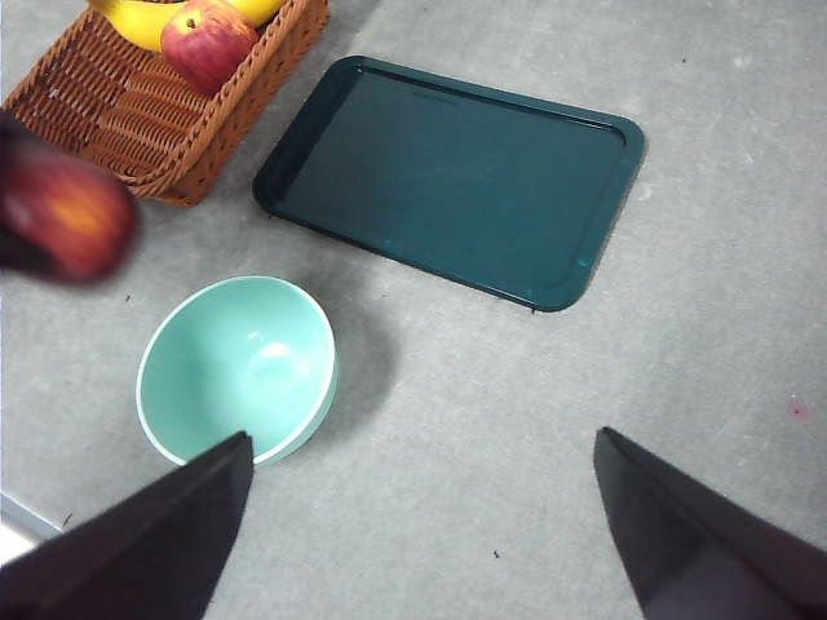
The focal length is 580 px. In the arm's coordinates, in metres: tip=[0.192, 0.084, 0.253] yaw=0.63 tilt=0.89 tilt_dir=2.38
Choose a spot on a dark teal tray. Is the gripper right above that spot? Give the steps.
Dark teal tray: pixel (452, 175)
Spot straight below the gripper: (511, 562)
Error right in the image: about -0.025 m
Error up in the image: about 0.266 m
Image right, in the arm's axes = (cos(yaw), sin(yaw)) = (cos(0.63), sin(0.63)) = (0.808, 0.589)
Image up, in the arm's axes = (-sin(yaw), cos(yaw)) = (-0.589, 0.808)
Move = error right * image right + error up * image up = -0.025 * (0.808, 0.589) + 0.266 * (-0.589, 0.808) = (-0.177, 0.200) m
Target = tip + move = (0.192, 0.084) + (-0.177, 0.200) = (0.015, 0.284) m
Length of the move = sqrt((-0.177)^2 + 0.200^2) = 0.267 m
Lined up (within 0.02 m)? 0.267 >= 0.02, so no
